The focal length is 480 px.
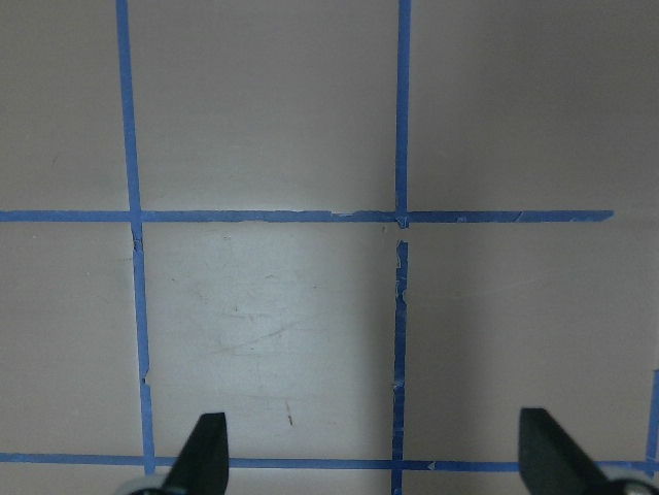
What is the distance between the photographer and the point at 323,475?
46.2cm

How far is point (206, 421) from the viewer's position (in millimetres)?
140

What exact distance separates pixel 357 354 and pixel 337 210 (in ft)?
0.440

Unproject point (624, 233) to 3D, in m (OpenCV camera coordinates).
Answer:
(0.258, -0.014, 0.421)

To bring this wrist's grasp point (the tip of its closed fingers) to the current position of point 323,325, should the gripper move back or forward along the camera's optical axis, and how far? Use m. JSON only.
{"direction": "forward", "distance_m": 0.280}

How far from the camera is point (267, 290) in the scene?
1.430ft

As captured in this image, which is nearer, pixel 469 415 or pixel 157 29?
pixel 157 29

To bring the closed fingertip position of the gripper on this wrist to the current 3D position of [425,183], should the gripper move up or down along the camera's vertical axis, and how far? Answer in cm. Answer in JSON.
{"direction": "up", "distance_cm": 11.6}

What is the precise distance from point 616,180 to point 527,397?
0.210 m

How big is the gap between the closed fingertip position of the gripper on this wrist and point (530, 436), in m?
0.051

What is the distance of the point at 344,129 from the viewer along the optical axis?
413 millimetres

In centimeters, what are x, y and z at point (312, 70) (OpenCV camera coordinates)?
(-1.7, -15.2, 40.6)

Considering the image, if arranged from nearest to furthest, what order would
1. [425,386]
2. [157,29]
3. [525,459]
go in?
[525,459] → [157,29] → [425,386]

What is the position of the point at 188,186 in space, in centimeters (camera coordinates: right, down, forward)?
(-12.7, -5.6, 42.3)

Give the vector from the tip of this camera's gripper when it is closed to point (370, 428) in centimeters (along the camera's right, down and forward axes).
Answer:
(2.4, 11.3, 29.4)

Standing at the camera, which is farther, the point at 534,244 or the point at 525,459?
the point at 534,244

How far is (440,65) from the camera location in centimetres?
40.4

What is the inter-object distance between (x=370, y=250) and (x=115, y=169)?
0.236 meters

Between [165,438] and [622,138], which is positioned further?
[165,438]

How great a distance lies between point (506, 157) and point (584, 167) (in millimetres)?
69

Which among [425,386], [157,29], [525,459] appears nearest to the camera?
[525,459]

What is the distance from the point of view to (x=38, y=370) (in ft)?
1.484

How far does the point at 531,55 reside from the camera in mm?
401

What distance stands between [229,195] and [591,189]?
1.043ft

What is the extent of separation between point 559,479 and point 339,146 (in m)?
0.335

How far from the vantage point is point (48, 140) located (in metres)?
0.420

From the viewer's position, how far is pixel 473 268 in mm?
429
